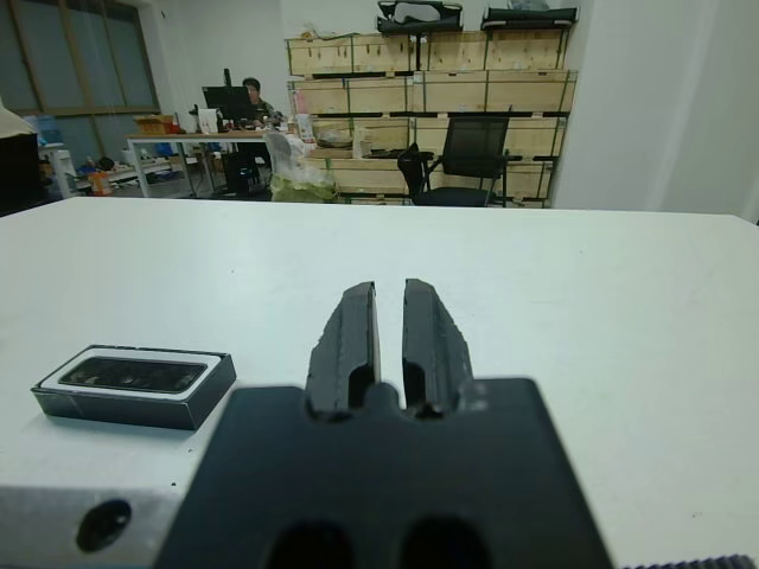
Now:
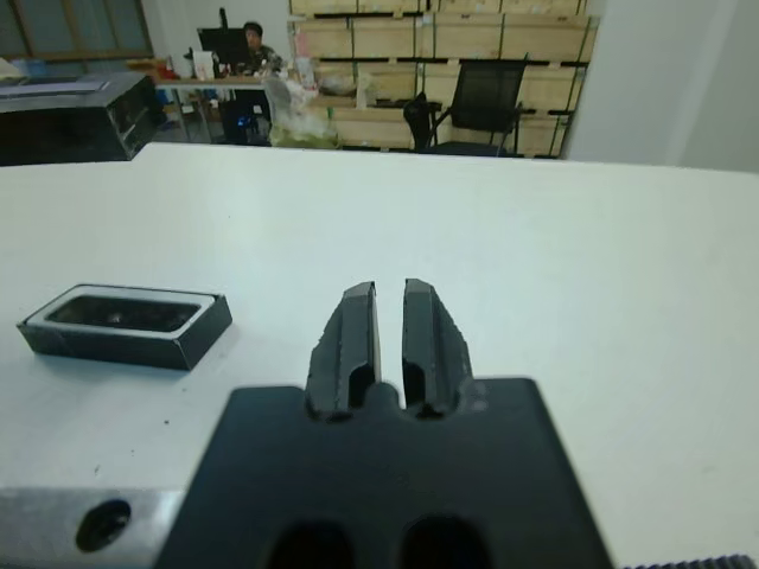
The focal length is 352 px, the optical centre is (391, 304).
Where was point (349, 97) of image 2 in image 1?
[345, 149]
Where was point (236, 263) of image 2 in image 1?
[240, 319]
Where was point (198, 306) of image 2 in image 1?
[205, 366]
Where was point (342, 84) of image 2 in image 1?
[339, 137]
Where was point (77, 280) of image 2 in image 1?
[89, 342]
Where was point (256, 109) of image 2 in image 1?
[258, 160]
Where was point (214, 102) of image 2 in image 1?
[217, 154]
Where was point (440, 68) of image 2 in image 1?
[430, 121]
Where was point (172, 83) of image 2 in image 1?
[177, 137]
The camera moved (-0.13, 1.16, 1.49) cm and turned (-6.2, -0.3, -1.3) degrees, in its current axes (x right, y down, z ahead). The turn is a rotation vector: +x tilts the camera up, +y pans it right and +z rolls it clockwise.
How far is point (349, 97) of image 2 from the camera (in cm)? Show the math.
In image 1: (345, 149)
Lens distortion: small
Without the rotation = (345, 149) rotated by (6.2, 0.3, 1.3) degrees = (349, 100)
Shift in y = 100 - 97 = 3 px, too small to triangulate
Estimated depth ≈ 263.8 cm
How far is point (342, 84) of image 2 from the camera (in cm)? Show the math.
In image 1: (339, 137)
Lens distortion: small
Without the rotation = (339, 137) rotated by (6.2, 0.3, 1.3) degrees = (342, 87)
Shift in y = 87 - 84 = 3 px, too small to triangulate
Estimated depth ≈ 261.4 cm
